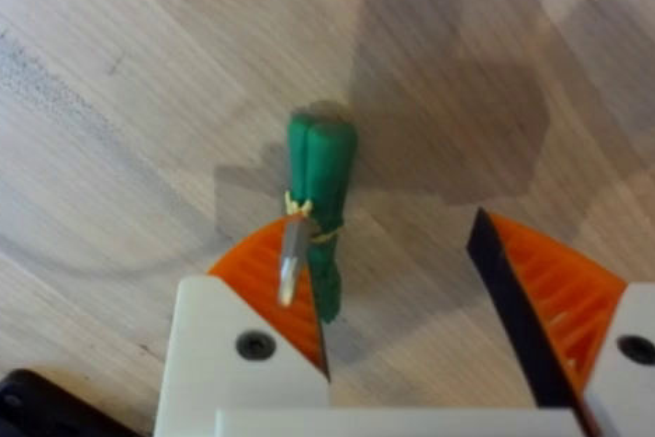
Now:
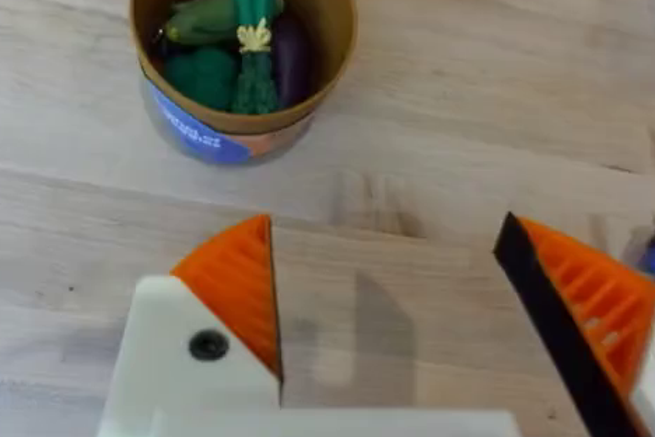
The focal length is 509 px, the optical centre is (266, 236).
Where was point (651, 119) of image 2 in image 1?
out of view
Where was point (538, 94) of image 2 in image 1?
out of view
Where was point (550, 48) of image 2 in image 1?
out of view
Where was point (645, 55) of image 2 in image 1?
out of view
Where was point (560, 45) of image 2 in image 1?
out of view
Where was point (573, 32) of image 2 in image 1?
out of view
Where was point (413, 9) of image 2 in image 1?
out of view
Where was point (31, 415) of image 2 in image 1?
out of view
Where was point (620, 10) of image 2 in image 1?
out of view
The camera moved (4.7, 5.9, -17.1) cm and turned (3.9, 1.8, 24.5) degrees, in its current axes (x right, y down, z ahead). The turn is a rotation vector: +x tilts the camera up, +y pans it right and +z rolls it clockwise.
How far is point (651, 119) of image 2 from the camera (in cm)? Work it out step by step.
In image 1: out of view, so can't triangulate
Estimated depth: about 36.4 cm
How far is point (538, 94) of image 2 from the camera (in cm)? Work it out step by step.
In image 1: out of view, so can't triangulate
Estimated depth: about 35.1 cm
